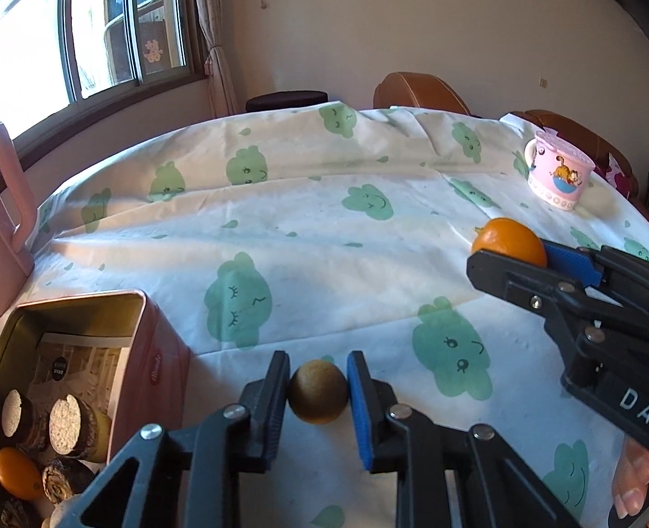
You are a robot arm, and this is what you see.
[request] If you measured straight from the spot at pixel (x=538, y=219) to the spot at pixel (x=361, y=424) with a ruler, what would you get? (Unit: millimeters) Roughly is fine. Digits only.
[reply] 306
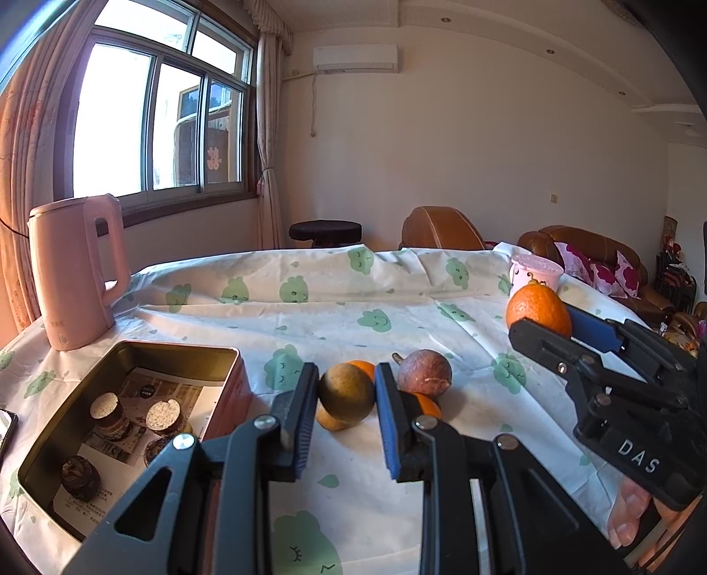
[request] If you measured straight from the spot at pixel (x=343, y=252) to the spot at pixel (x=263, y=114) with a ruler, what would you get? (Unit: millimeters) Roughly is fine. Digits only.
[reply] 2114
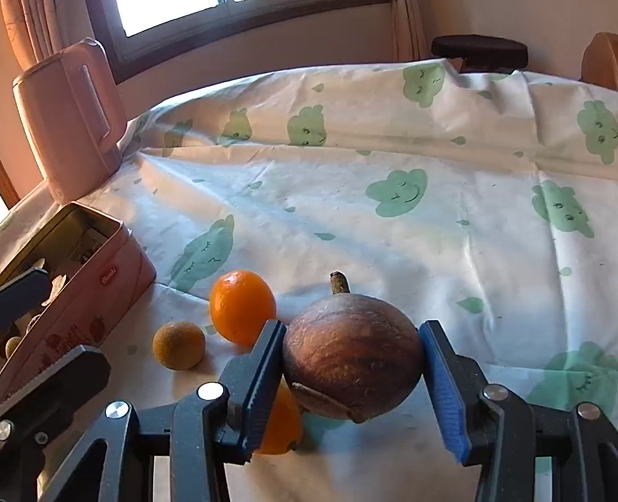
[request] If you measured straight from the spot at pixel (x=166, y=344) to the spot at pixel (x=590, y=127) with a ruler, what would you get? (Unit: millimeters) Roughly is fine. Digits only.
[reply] 353
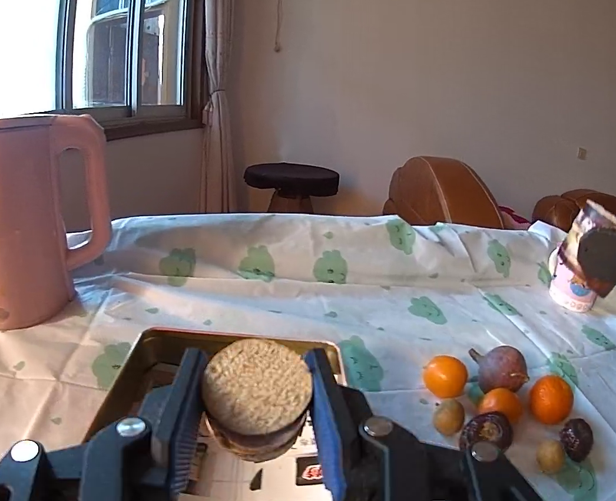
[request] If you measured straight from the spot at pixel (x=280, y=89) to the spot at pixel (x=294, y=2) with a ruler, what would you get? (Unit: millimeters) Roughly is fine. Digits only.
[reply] 704
